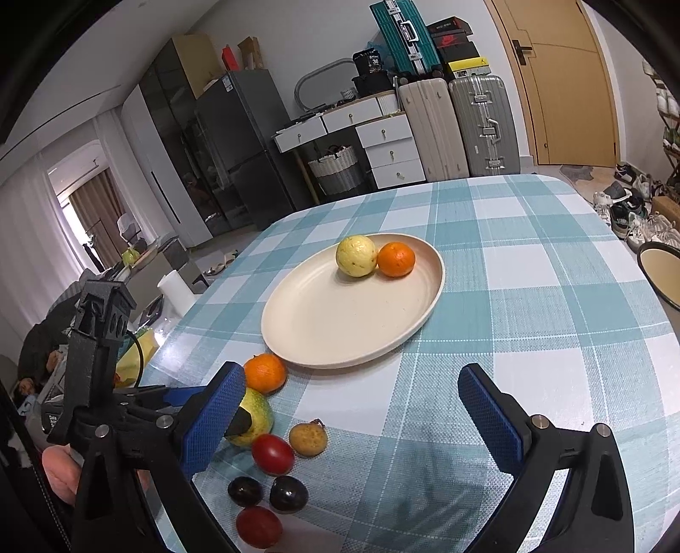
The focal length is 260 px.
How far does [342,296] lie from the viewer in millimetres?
305

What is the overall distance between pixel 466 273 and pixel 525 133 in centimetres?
272.4

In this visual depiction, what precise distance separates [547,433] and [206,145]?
10.538 ft

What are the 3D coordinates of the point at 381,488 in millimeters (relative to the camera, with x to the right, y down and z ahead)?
(19, 127, 135)

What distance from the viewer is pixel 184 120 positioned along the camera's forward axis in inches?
83.13

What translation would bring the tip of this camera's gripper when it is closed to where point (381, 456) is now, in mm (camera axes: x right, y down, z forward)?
(19, 75, 25)

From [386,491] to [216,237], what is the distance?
12.494ft

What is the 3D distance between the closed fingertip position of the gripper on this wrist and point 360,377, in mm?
92

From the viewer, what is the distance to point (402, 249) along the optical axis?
28.2cm

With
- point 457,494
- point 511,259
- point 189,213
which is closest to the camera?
point 457,494

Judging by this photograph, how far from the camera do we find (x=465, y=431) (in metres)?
0.15

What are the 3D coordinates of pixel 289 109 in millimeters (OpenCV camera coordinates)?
(-683, -2009, 2270)

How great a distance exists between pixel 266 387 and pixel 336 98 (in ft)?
9.01

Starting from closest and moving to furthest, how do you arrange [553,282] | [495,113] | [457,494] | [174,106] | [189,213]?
[457,494] < [553,282] < [495,113] < [174,106] < [189,213]

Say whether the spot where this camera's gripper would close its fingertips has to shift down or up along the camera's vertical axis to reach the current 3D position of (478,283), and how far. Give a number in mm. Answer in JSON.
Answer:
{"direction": "up", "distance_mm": 48}

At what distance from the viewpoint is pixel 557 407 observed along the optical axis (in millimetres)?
127

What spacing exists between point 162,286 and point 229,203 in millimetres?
2572

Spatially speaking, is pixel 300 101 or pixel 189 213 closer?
pixel 300 101

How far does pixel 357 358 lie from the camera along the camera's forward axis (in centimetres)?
20.2

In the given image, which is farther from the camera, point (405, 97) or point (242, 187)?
point (242, 187)

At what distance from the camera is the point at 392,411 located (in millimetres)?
180

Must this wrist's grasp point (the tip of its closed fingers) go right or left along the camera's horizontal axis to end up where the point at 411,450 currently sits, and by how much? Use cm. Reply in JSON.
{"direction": "right", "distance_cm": 3.9}

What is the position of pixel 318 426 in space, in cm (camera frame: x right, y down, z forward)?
(-2.4, 9.5, 17.0)

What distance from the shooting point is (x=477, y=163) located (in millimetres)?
1609

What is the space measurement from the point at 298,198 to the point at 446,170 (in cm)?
144.4

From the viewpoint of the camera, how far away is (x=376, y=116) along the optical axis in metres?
1.70

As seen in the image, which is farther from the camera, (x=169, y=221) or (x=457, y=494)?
(x=169, y=221)
